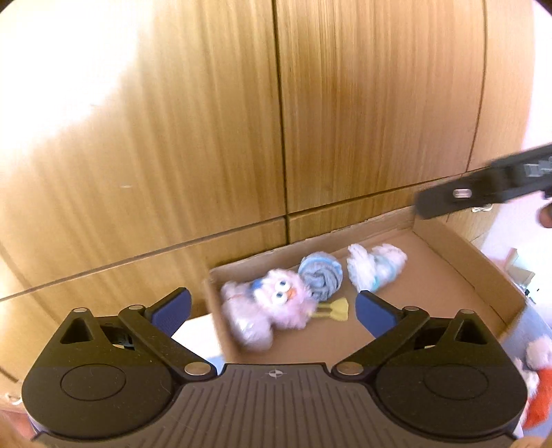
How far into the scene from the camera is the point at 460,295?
28.0 centimetres

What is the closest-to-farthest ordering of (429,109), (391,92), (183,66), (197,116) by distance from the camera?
(183,66) < (197,116) < (391,92) < (429,109)

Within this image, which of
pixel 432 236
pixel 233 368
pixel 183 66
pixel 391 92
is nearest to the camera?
pixel 233 368

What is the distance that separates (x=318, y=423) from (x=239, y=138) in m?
0.219

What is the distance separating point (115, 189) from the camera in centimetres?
20.5

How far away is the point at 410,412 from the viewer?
0.133 ft

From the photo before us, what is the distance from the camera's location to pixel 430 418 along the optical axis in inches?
1.47

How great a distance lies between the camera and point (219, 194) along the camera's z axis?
248 mm

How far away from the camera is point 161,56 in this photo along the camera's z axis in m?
0.151

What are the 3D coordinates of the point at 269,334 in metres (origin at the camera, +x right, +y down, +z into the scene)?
(-0.005, 0.101, 0.253)

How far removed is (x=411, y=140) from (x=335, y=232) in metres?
0.157

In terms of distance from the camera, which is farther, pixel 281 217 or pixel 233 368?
pixel 281 217

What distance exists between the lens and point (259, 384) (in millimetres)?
55

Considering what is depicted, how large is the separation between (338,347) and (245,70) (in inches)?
11.08

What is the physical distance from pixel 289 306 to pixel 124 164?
0.210 meters

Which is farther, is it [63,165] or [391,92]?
[391,92]

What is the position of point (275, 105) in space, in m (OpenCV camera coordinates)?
(0.001, -0.114, 0.209)

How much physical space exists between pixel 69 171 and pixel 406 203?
0.420 meters

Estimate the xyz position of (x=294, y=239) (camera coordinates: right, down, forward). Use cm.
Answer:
(2.4, 0.6, 31.8)

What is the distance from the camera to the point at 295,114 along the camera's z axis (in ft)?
0.720

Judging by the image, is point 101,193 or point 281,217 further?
point 281,217

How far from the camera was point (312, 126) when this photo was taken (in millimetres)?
232

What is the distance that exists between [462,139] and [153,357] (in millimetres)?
442
